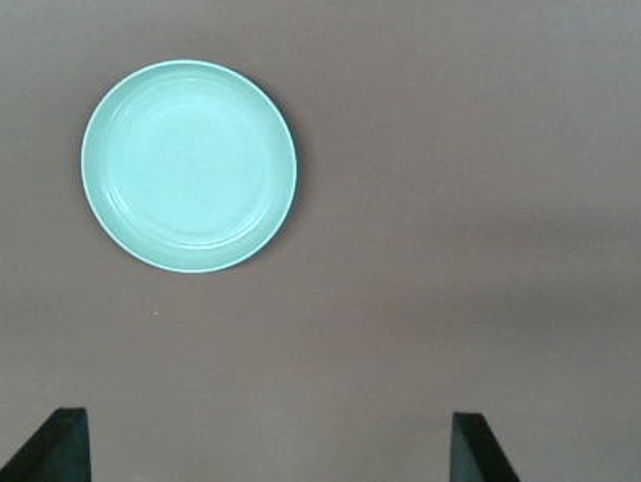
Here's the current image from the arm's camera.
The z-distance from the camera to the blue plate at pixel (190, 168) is 59 cm.
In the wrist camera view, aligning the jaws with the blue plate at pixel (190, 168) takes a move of 11 cm to the left and 4 cm up.
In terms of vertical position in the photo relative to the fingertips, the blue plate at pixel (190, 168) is further up.
